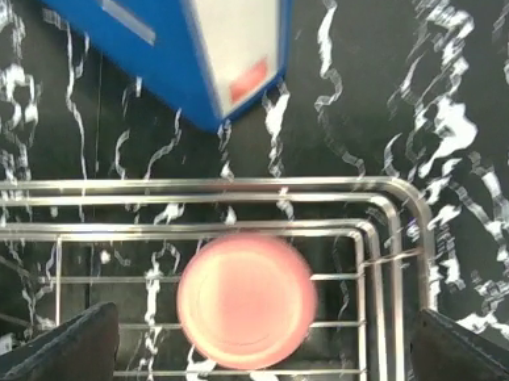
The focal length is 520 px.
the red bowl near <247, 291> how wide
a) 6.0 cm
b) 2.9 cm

a)

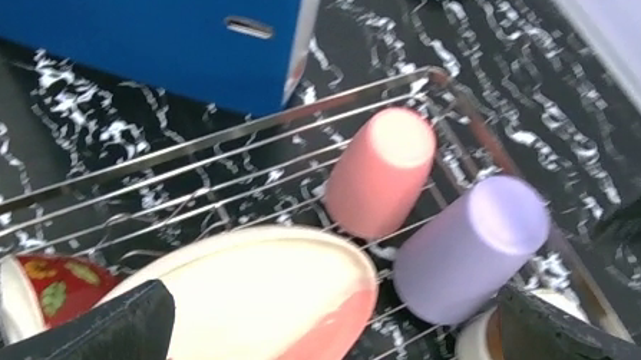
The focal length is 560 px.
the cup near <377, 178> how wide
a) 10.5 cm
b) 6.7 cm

b)

